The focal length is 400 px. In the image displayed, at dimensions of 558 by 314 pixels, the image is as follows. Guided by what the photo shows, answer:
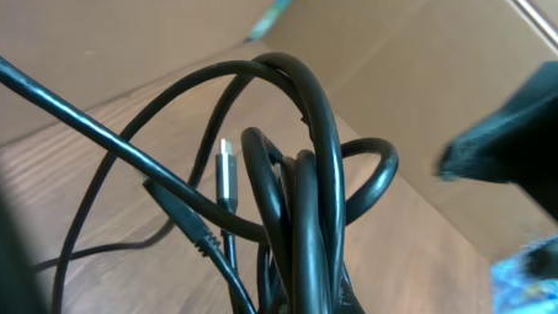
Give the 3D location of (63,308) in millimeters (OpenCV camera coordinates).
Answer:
(-199, 141, 395)

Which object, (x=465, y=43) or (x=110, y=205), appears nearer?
(x=110, y=205)

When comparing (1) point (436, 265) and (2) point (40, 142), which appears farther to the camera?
(1) point (436, 265)

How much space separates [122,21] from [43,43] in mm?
92

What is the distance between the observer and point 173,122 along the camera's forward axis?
62.3 cm

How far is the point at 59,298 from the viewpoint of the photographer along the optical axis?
0.40 m

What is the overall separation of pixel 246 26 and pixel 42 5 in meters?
0.50

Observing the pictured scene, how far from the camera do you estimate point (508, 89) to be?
77.6 centimetres

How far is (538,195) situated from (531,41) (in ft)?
2.24

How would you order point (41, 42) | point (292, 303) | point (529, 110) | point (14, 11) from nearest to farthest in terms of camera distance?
point (292, 303) < point (529, 110) < point (14, 11) < point (41, 42)

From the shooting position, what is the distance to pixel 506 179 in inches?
7.51

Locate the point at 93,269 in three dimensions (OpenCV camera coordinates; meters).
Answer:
(-0.188, 0.114, 0.430)

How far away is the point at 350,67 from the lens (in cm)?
89.5

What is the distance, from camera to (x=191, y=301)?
468 millimetres

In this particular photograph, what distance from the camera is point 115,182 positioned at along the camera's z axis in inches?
19.93

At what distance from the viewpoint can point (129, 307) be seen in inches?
16.86

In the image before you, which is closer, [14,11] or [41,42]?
[14,11]

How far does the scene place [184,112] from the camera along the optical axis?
64.8cm

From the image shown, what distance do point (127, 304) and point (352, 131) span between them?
655 millimetres

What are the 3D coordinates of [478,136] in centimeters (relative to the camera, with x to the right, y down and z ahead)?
(8.3, -0.9, 15.8)

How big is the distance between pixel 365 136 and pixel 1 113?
2.359ft

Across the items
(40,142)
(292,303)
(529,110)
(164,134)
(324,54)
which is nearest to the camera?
(292,303)

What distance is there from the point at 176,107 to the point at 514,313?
3.292 ft
